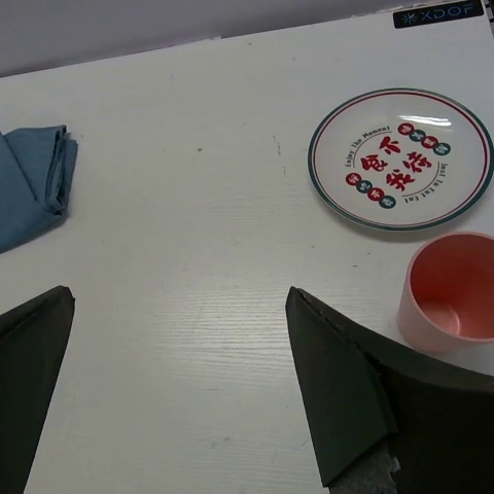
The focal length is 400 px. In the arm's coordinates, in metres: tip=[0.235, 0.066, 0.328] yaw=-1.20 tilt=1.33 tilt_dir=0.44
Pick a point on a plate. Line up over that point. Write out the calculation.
Plate: at (402, 159)
Going straight down, the gripper lands at: (273, 390)
Gap right in the image ≈ 0.176 m
Gap up in the image ≈ 0.263 m
Image right, in the arm's axes = (cos(yaw), sin(yaw)) = (cos(-1.20), sin(-1.20)) = (0.362, -0.932)
Image up, in the arm's axes = (-sin(yaw), cos(yaw)) = (0.932, 0.362)
Move = gap right × image right + gap up × image up = 0.176 × (0.362, -0.932) + 0.263 × (0.932, 0.362) = (0.309, -0.069) m
New position = tip + move = (0.235, 0.066) + (0.309, -0.069) = (0.544, -0.003) m
Length of the move = √(0.309² + (-0.069)²) = 0.317 m
Lined up already (within 0.02 m)? 0.317 ≥ 0.02, so no
